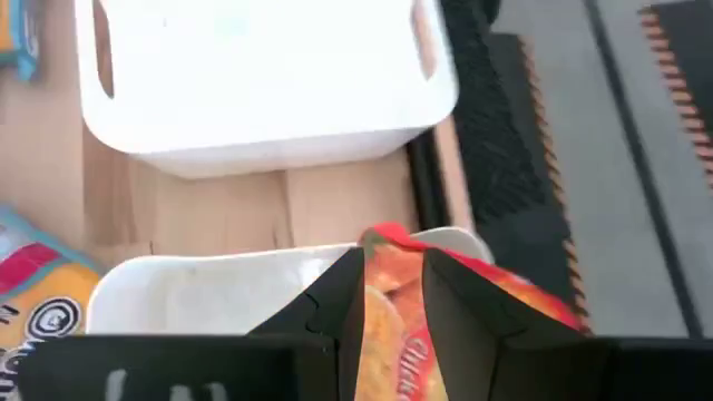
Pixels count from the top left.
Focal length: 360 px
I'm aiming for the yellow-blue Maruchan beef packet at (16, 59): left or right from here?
I'm going with left.
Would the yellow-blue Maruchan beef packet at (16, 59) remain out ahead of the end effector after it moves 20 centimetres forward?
No.
